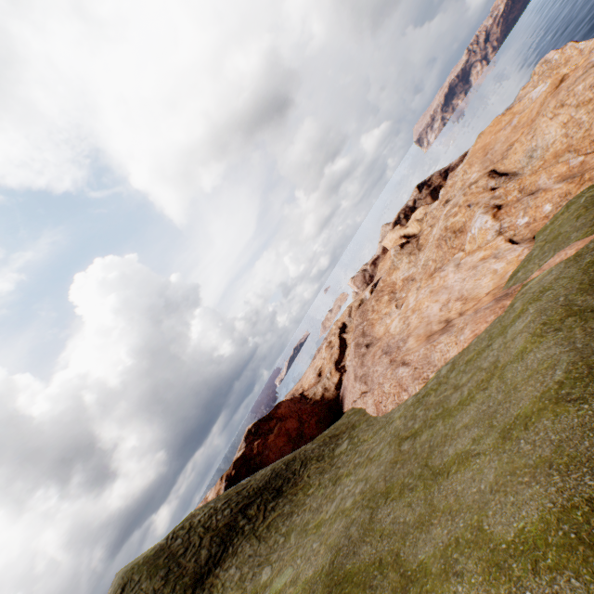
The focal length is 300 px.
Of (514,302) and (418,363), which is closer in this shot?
(514,302)

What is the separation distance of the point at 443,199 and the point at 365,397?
1449 inches

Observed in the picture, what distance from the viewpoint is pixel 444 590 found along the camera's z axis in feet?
19.1

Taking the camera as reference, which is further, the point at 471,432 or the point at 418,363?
the point at 418,363

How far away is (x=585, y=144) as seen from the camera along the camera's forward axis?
2000 cm

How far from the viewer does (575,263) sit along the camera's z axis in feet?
37.1

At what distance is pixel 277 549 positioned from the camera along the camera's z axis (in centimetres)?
1582

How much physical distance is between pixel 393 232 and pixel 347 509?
70.3 m

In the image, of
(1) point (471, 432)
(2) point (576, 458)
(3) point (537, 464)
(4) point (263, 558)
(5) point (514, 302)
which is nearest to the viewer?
(2) point (576, 458)

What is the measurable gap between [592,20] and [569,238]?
85.3 metres

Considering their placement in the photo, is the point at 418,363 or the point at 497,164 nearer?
the point at 418,363

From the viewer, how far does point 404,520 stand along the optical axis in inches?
350

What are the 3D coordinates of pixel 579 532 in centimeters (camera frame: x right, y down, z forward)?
(424, 353, 446)

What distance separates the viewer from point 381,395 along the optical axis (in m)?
21.7

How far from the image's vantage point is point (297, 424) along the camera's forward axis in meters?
39.9

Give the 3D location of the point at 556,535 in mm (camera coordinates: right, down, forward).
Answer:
(4046, 3728, 4633)

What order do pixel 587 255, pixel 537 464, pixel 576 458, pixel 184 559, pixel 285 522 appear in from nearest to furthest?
pixel 576 458 → pixel 537 464 → pixel 587 255 → pixel 285 522 → pixel 184 559

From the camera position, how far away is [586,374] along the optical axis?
6625 mm

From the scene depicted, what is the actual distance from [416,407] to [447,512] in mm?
8182

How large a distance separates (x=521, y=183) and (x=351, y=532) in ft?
82.1

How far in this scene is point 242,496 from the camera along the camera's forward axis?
884 inches

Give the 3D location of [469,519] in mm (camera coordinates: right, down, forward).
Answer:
(3829, 4944, 6605)

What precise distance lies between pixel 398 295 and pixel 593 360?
32102 mm
